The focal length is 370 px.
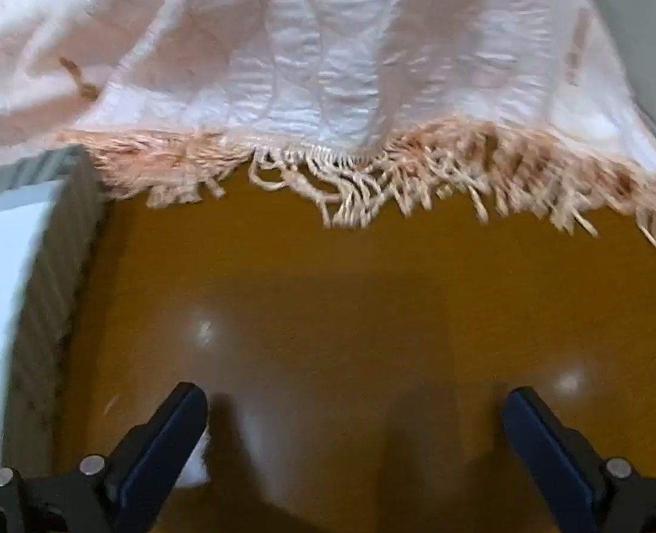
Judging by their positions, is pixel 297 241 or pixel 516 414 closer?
pixel 516 414

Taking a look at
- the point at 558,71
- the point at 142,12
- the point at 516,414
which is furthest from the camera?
the point at 558,71

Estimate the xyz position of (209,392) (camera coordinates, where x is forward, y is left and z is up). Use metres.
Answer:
(0.129, 0.046, -0.047)

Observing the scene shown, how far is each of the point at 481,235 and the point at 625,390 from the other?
99 mm

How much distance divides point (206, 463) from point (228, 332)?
0.173 feet

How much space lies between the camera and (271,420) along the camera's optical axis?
122mm

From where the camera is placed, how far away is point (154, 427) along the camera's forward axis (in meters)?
0.081

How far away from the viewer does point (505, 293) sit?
5.59 inches

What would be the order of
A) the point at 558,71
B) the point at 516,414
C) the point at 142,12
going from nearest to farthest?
the point at 516,414
the point at 142,12
the point at 558,71

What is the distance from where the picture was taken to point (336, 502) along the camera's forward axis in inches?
4.14

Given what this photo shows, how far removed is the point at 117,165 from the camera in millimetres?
187

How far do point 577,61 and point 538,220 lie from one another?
114 millimetres

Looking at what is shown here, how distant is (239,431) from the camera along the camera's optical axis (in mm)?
121

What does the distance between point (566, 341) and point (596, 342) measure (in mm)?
17

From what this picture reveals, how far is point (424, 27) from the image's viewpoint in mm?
122

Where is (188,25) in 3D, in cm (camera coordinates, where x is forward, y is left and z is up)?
(11.6, 5.7, 9.7)

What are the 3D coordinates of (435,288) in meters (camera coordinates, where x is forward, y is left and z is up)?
(0.146, -0.044, -0.009)

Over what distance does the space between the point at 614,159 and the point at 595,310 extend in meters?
0.119

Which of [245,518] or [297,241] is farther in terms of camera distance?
[297,241]

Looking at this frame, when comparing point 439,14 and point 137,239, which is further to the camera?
point 137,239

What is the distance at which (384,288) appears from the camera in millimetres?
148

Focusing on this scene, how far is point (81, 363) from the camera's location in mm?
137

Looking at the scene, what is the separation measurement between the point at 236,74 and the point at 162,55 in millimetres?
35
